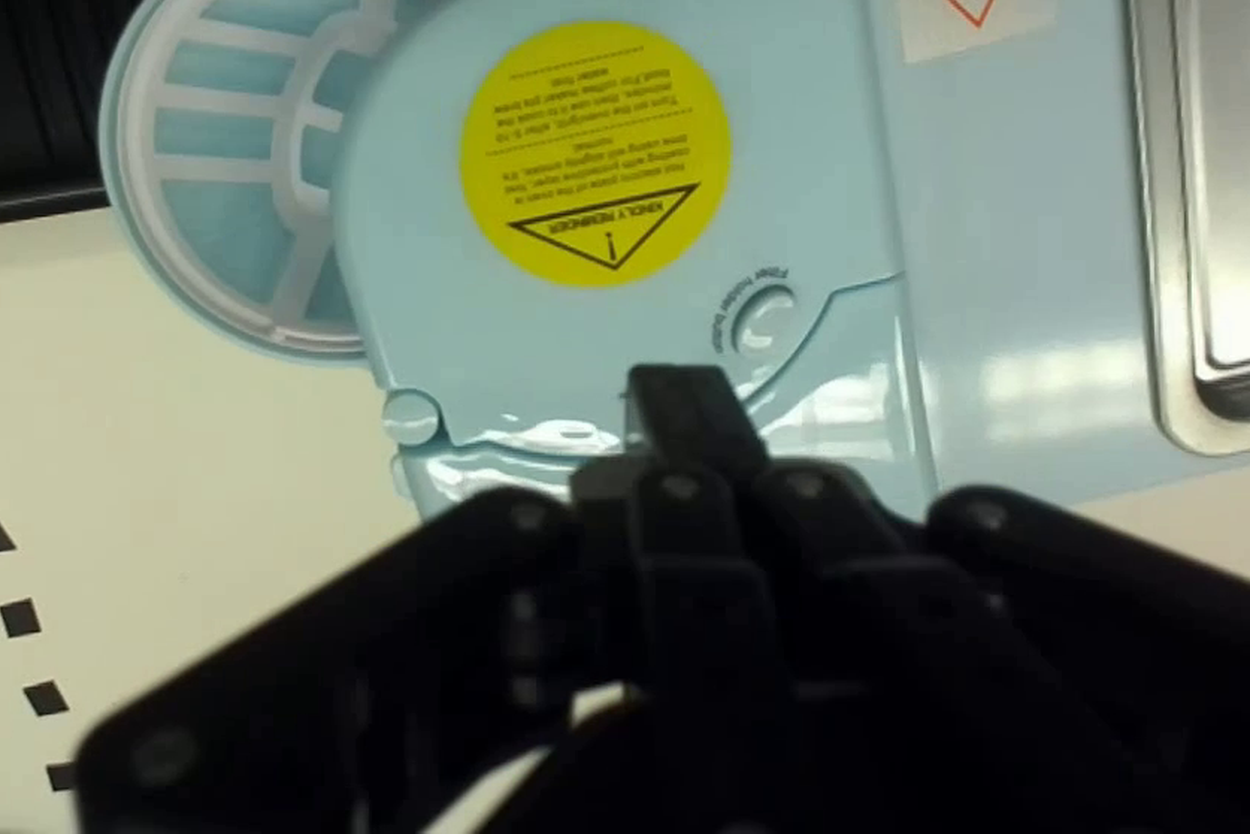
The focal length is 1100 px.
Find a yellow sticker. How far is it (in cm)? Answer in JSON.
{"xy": [596, 150], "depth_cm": 26.4}
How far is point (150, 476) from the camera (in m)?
0.532
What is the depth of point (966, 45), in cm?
25.8
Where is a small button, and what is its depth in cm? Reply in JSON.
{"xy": [768, 323], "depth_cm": 27.6}
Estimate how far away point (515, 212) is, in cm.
27.0
